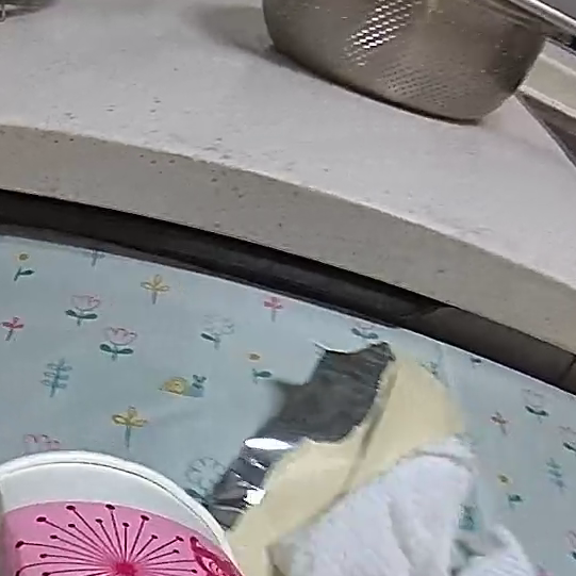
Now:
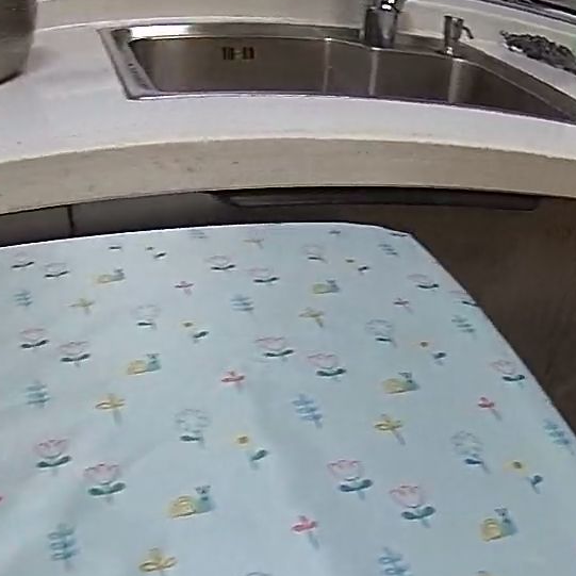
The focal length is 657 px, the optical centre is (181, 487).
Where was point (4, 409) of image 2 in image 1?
out of view
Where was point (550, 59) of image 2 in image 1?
out of view
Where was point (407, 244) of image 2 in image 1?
out of view
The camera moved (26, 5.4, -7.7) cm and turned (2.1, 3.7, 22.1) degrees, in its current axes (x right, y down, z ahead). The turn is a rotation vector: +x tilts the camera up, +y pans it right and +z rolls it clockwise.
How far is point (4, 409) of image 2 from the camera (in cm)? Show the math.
Same point in image 1: out of view, so can't triangulate
Depth: about 32.4 cm
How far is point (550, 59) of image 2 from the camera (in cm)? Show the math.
Same point in image 1: out of view, so can't triangulate
Depth: about 76.5 cm
